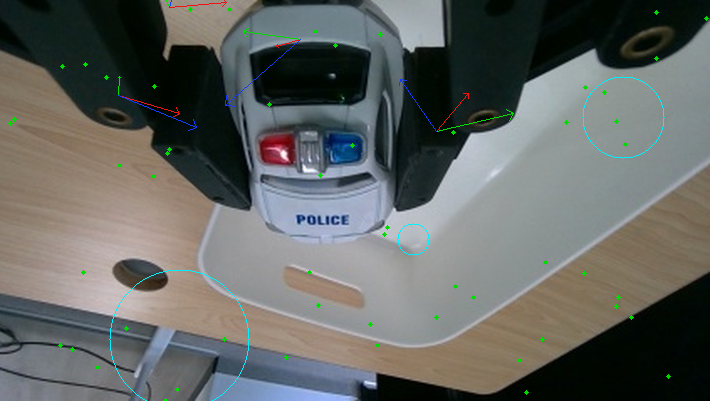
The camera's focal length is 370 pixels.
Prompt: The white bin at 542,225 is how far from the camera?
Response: roughly 250 millimetres

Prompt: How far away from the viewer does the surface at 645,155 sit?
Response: roughly 208 millimetres

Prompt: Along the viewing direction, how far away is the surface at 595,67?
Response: roughly 245 millimetres

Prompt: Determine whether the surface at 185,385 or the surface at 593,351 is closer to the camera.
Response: the surface at 593,351

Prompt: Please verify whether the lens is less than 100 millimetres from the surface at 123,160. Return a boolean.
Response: false

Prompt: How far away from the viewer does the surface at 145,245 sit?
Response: roughly 329 millimetres

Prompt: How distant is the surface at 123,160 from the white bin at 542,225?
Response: roughly 307 millimetres

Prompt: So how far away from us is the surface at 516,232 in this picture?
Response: roughly 266 millimetres

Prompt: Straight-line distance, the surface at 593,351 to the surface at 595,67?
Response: roughly 773 millimetres

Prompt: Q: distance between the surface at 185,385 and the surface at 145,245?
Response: roughly 1842 millimetres

